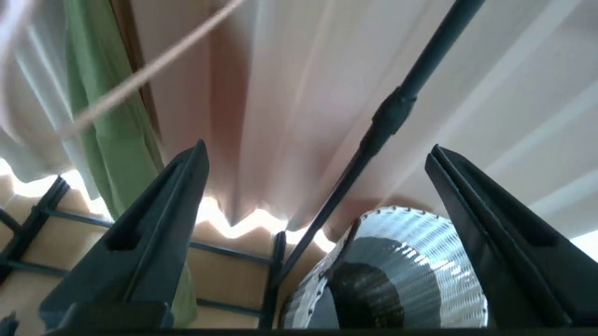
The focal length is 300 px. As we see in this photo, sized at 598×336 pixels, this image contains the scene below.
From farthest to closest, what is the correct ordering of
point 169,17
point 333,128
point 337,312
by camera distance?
point 337,312 > point 333,128 > point 169,17

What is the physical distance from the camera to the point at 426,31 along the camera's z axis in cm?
47.7

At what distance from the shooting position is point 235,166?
32.12 inches

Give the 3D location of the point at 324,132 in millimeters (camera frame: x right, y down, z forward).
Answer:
(61, -84, 686)

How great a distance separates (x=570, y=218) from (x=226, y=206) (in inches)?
38.94

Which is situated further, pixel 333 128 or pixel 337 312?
pixel 337 312

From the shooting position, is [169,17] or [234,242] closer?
[169,17]

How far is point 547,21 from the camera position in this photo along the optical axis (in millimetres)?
475

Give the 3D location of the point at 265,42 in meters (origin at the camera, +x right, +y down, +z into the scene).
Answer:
(-0.053, -0.212, 0.504)

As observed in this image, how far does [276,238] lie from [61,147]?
2.138 feet

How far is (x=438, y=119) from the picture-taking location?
661 mm

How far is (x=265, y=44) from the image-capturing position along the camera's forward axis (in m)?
0.507

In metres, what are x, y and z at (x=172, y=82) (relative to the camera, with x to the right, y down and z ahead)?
(-0.247, -0.171, 0.592)

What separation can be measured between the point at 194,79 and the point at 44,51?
9.78 inches

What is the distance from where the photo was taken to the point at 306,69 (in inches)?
21.59

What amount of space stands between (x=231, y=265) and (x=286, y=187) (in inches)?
12.10

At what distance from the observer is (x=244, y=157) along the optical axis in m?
0.780

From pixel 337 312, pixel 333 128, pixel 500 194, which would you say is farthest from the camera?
pixel 337 312

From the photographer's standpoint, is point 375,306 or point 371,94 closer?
point 371,94

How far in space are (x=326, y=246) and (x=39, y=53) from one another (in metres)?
0.888

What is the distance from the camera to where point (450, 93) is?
603mm

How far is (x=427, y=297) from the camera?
0.788 meters

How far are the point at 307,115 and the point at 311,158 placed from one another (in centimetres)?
15.1
